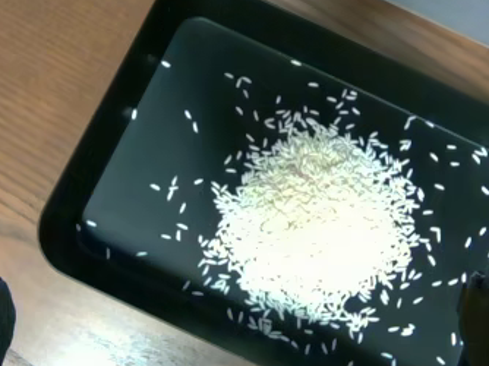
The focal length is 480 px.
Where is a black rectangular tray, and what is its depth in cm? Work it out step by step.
Pixel: (215, 34)
Opposite edges: (99, 107), (461, 275)
Apparent span = √((461 − 99)² + (275 − 107)²) = 399 px
Real span ≈ 24.7 cm
Distance = focal length × real span ÷ apparent span = 480 × 24.7 ÷ 399 = 29.7 cm
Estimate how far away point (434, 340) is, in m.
0.29
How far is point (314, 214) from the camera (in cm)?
29.9
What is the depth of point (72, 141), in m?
0.30
